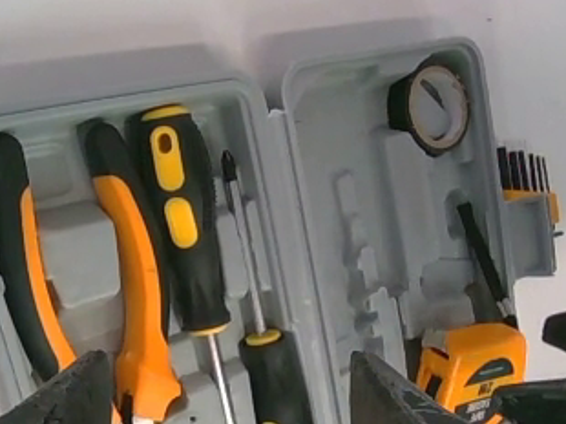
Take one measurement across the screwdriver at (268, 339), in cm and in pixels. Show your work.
True size ≈ 1.9 cm
Endpoints: (242, 344), (289, 336)
Apparent size = sqrt((289 - 242)^2 + (344 - 336)^2) = 48 px
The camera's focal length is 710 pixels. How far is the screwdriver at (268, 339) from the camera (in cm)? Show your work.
Depth = focal length * true size / apparent size = 710 * 1.9 / 48 = 28.1 cm
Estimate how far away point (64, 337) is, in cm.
24.2
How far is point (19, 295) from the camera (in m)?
0.227
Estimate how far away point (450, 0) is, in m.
0.352
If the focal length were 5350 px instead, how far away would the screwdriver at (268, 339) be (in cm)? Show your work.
Depth = focal length * true size / apparent size = 5350 * 1.9 / 48 = 211.8 cm
